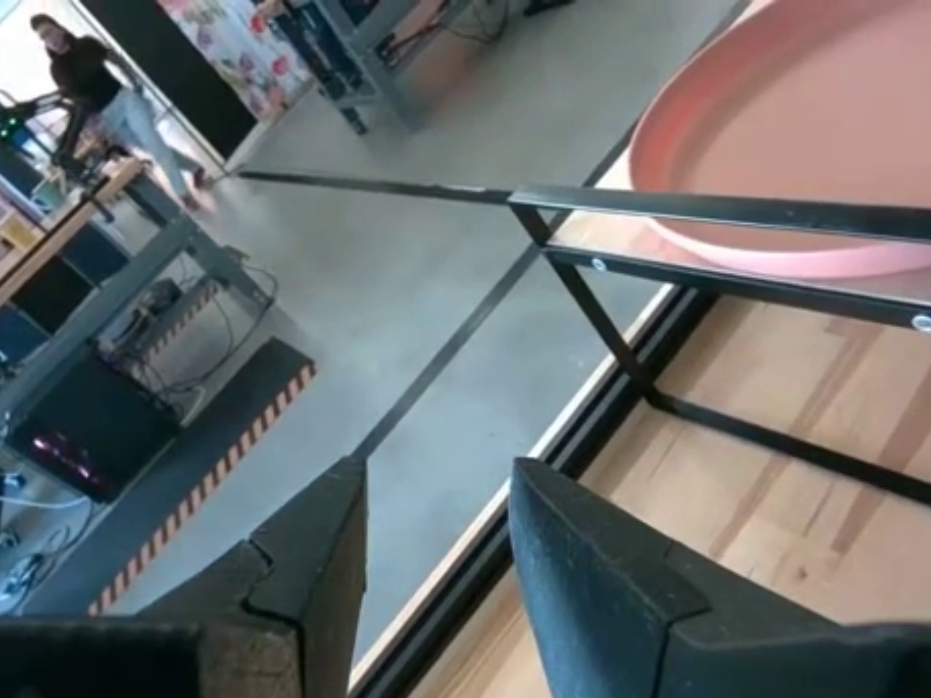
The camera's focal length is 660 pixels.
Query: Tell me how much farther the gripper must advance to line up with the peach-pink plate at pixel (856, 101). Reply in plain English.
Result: The peach-pink plate at pixel (856, 101) lies ahead of the gripper tips, along the gripper axis, by 187mm.
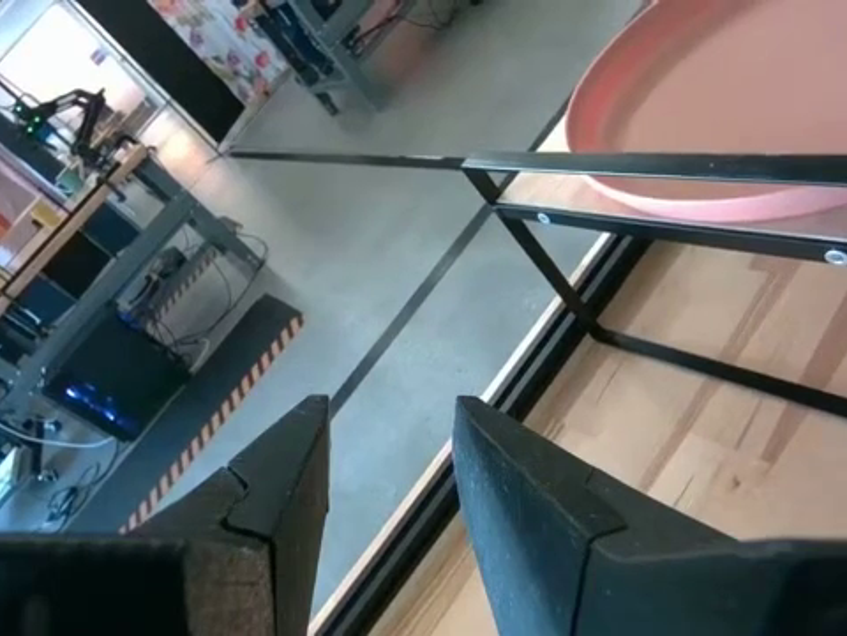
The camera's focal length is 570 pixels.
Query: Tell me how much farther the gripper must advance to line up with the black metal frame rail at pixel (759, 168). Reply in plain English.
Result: The black metal frame rail at pixel (759, 168) lies ahead of the gripper tips, along the gripper axis, by 93mm.
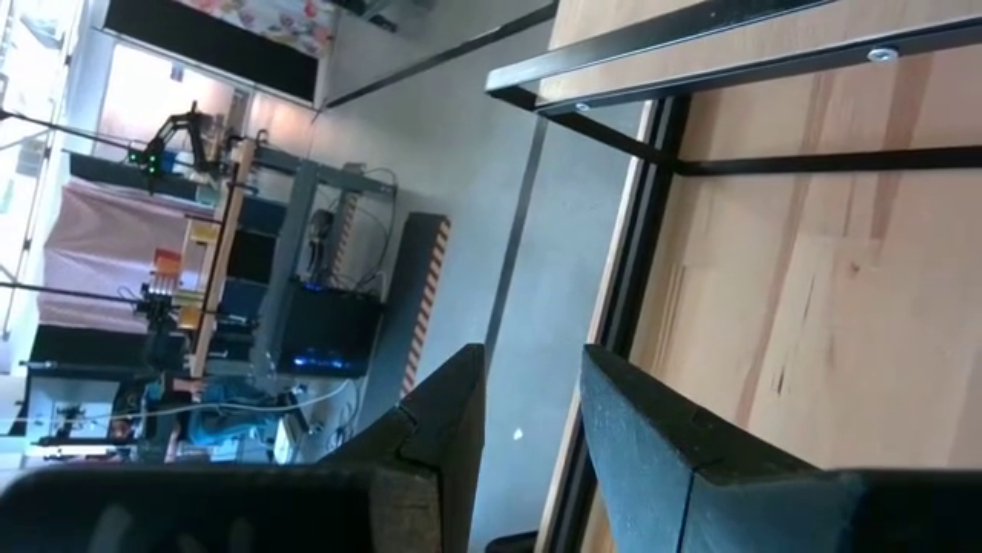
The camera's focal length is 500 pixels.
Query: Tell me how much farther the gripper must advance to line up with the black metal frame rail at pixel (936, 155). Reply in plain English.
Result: The black metal frame rail at pixel (936, 155) lies ahead of the gripper tips, along the gripper axis, by 156mm.
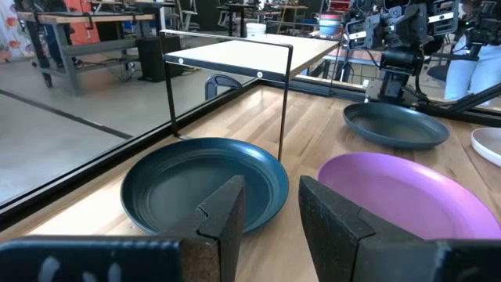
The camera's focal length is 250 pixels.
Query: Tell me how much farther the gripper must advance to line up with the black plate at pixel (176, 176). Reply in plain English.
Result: The black plate at pixel (176, 176) lies ahead of the gripper tips, along the gripper axis, by 217mm.
